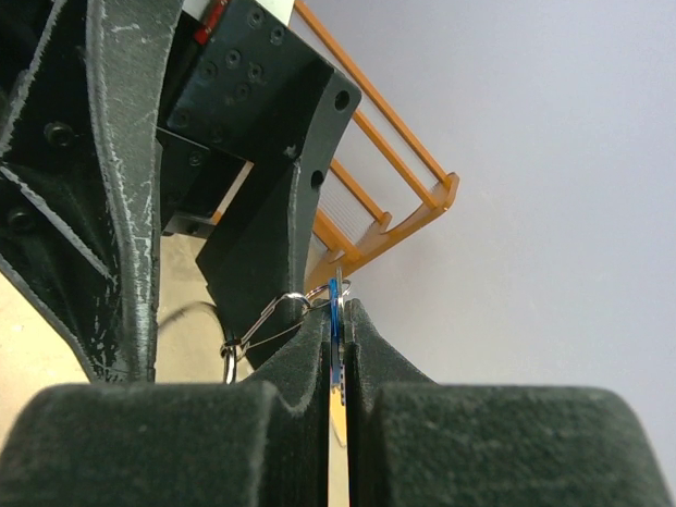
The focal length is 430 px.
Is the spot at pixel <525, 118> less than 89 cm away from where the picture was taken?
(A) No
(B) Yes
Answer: (B)
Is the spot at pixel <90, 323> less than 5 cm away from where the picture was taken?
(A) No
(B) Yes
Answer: (A)
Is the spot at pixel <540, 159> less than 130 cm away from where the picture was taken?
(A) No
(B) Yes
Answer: (B)
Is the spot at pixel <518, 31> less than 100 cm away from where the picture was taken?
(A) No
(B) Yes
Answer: (B)
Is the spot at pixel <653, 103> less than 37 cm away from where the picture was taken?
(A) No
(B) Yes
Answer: (A)
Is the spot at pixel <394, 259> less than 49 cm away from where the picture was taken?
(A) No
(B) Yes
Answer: (A)
